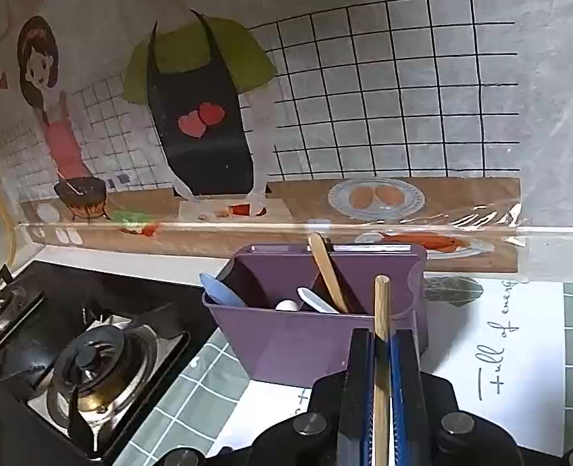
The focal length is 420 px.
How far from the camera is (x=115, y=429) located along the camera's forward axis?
38.2cm

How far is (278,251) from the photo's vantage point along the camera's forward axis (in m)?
0.408

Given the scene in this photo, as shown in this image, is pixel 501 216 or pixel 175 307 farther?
pixel 175 307

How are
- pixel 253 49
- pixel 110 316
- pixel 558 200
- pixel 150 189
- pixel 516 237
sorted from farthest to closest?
1. pixel 150 189
2. pixel 110 316
3. pixel 253 49
4. pixel 516 237
5. pixel 558 200

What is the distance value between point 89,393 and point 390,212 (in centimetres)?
41.2

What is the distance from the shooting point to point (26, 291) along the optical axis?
71.7 centimetres

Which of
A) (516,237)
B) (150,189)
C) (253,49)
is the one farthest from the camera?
(150,189)

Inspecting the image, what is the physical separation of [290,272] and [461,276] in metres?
0.201

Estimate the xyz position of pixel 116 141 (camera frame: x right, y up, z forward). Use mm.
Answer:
(-289, 149, 644)

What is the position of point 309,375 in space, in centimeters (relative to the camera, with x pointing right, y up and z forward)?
(1.7, -13.0, 36.7)

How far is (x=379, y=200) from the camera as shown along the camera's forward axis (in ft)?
1.554

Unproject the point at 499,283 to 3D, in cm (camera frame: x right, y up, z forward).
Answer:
(23.3, -5.6, 41.5)

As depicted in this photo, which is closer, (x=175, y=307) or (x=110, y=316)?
(x=175, y=307)

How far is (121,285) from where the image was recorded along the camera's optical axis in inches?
25.84

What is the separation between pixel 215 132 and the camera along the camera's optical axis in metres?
0.535

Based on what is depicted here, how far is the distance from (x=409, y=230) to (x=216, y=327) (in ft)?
0.846

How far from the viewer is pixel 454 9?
323 millimetres

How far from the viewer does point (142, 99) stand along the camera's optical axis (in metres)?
0.567

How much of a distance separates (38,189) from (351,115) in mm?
814

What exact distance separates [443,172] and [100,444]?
0.469 meters

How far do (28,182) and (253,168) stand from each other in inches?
28.33

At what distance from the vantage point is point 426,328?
0.360 m

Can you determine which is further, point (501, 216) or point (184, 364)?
point (184, 364)
